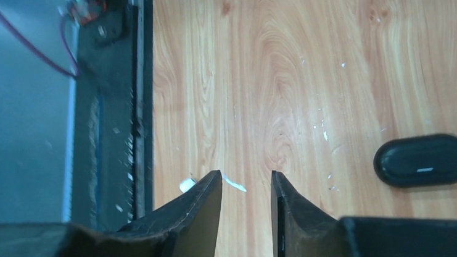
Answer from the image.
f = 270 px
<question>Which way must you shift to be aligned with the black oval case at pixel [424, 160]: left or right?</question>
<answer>That's right.</answer>
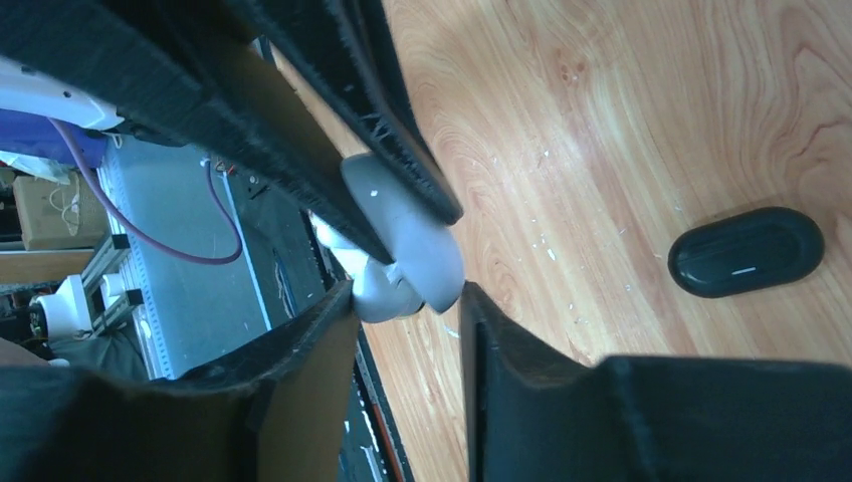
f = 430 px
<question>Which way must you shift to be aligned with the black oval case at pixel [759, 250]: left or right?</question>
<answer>That's right.</answer>
